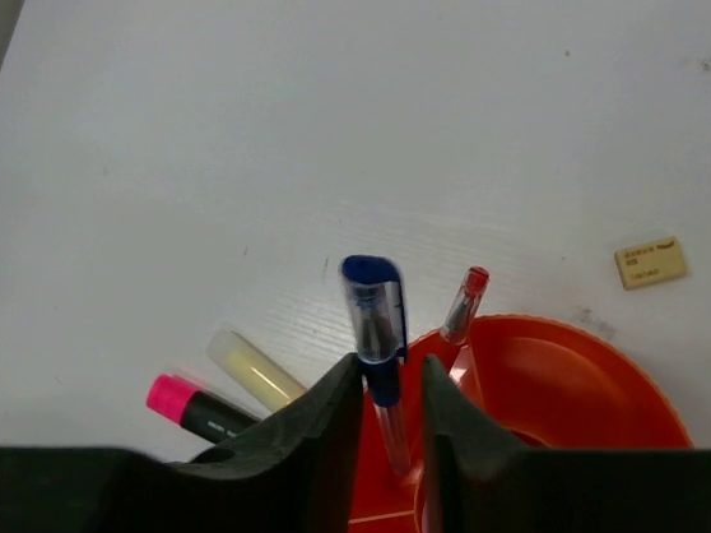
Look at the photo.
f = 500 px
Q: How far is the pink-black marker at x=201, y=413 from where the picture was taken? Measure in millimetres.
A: 330 millimetres.
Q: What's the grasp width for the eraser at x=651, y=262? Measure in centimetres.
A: 2.2 centimetres.
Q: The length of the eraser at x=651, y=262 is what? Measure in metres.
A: 0.035 metres.
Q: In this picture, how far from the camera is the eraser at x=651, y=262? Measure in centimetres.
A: 27.5 centimetres.
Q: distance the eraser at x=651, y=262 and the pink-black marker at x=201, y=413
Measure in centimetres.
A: 29.3 centimetres.
